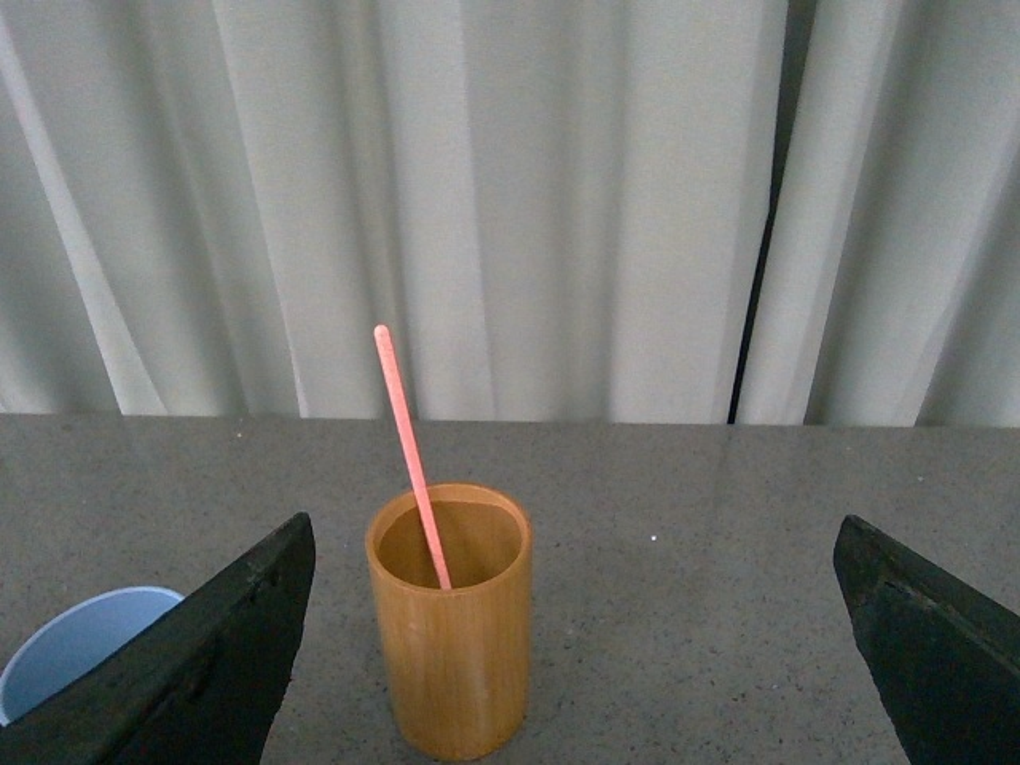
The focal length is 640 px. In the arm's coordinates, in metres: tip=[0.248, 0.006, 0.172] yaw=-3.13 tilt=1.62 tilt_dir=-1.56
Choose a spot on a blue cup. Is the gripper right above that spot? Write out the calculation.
Blue cup: at (93, 628)
Going straight down, the gripper lands: below the picture
Offset right in the picture ≈ -0.214 m
Offset up in the picture ≈ 0.138 m
Picture right, in the arm's axes = (cos(yaw), sin(yaw)) = (cos(-3.13), sin(-3.13)) = (-1.000, -0.012)
Picture up, in the arm's axes = (-sin(yaw), cos(yaw)) = (0.012, -1.000)
Move = offset right * picture right + offset up * picture up = -0.214 * (-1.000, -0.012) + 0.138 * (0.012, -1.000) = (0.216, -0.135) m
New position = tip + move = (0.248, 0.006) + (0.216, -0.135) = (0.464, -0.129) m
Length of the move = sqrt(0.216^2 + (-0.135)^2) = 0.255 m
Lined up (within 0.02 m)? 0.255 >= 0.02, so no
